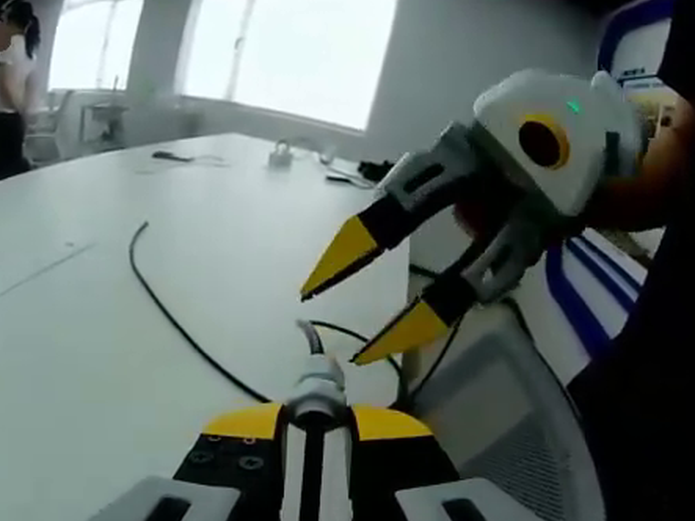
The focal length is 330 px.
Which has the lower depth value, point (x=145, y=49) or point (x=41, y=142)? Answer: Point (x=41, y=142).
What distance is point (x=380, y=426) from the camera at? Answer: About 9 cm.
Point (x=416, y=242) or point (x=239, y=363): which one is nearer the camera? Answer: Point (x=239, y=363).
What's the distance from my viewpoint to point (x=352, y=74)? Answer: About 215 cm.
So how far away from us is point (x=250, y=49) in this picture? Answer: About 220 cm.
Point (x=352, y=74) is how far from point (x=416, y=242)? Answer: About 134 cm.
